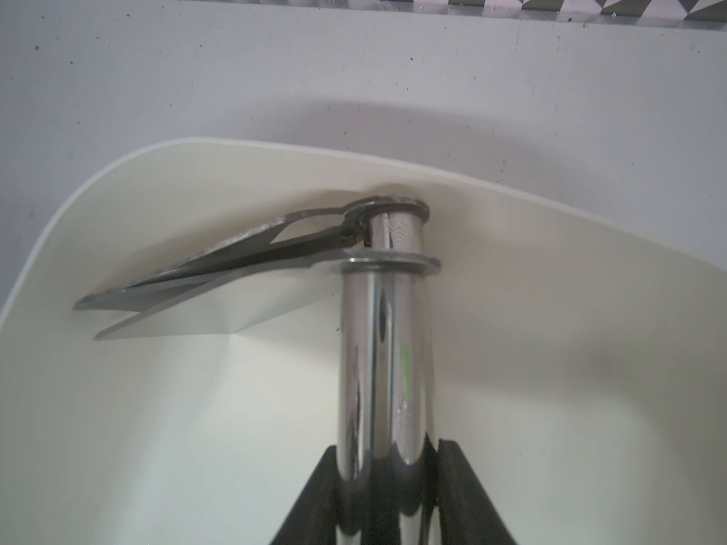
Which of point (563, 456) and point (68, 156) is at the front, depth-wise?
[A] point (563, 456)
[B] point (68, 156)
[A] point (563, 456)
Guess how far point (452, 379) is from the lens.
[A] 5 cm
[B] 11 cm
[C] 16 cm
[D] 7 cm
[C] 16 cm
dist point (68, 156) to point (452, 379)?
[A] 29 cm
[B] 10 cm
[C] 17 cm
[A] 29 cm
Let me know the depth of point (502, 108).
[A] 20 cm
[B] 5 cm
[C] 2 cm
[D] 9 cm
[A] 20 cm
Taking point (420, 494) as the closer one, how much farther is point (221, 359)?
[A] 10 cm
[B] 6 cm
[A] 10 cm
